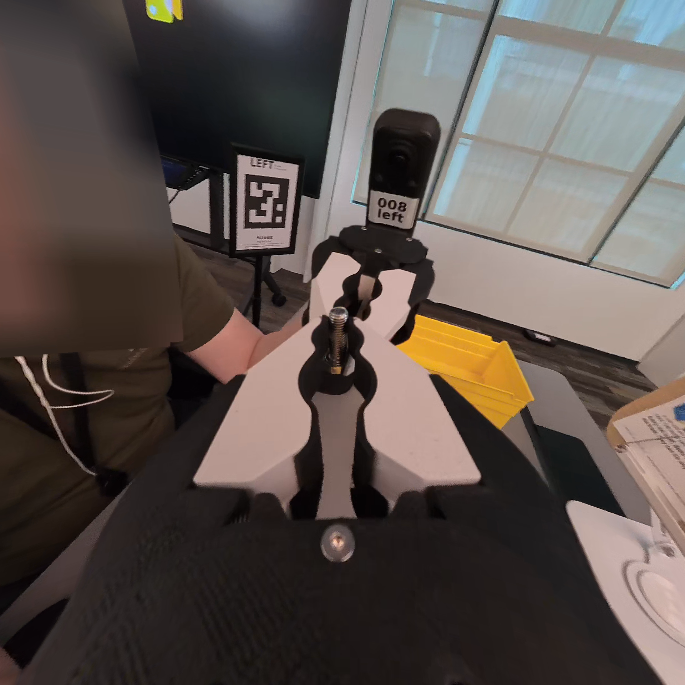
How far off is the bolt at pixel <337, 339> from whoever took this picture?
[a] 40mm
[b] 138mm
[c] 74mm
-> [b]
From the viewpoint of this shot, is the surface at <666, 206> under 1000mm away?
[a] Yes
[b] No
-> [b]
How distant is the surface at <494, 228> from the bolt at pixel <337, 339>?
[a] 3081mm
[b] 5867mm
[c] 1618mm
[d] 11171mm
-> [a]
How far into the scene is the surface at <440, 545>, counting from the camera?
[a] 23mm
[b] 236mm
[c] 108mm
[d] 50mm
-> [d]
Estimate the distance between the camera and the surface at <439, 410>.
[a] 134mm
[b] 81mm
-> [b]
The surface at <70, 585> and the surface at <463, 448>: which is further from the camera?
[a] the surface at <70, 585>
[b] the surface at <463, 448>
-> [a]
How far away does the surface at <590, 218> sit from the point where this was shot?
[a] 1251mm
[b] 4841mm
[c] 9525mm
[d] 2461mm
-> [d]
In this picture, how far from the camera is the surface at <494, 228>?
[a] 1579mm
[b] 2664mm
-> [b]
